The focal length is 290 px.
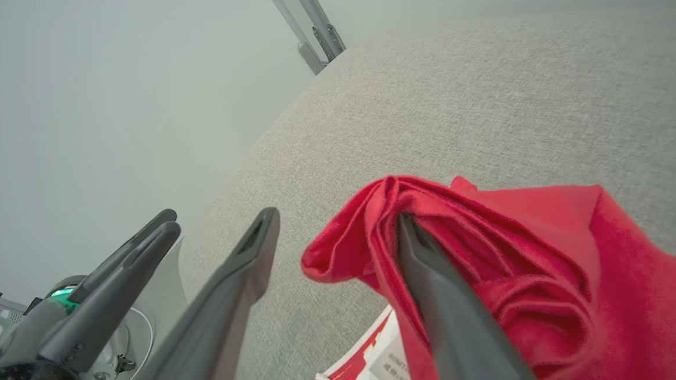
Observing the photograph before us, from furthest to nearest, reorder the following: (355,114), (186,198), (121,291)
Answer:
(186,198) → (355,114) → (121,291)

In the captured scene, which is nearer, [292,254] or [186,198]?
[292,254]

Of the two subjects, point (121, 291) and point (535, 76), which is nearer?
point (121, 291)

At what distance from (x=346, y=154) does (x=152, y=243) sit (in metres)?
0.200

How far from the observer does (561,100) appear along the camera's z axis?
0.699 ft

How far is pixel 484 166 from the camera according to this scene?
21.3 centimetres

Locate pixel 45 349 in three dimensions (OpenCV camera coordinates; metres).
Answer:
(-0.130, 0.071, 0.116)

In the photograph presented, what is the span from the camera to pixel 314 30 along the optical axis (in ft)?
3.280

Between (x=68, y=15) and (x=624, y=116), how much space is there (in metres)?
0.999

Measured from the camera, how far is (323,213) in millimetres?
274

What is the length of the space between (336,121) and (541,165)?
22.2 centimetres

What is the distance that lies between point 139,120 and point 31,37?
0.286 meters

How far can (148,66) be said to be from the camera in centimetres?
77.0

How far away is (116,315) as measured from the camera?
0.447 feet

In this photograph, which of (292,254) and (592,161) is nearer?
(592,161)

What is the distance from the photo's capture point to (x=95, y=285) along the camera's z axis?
0.169 m

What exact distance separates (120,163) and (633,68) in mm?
1027

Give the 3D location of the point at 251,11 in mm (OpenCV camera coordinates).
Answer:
(-269, -553, 874)

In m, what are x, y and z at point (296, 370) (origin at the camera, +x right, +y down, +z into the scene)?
(-0.031, 0.133, 0.210)

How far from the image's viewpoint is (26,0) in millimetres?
563

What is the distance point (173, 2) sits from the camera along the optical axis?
0.750 metres

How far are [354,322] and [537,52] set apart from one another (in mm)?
273

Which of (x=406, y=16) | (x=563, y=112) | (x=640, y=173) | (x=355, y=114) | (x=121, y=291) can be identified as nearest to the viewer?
(x=121, y=291)
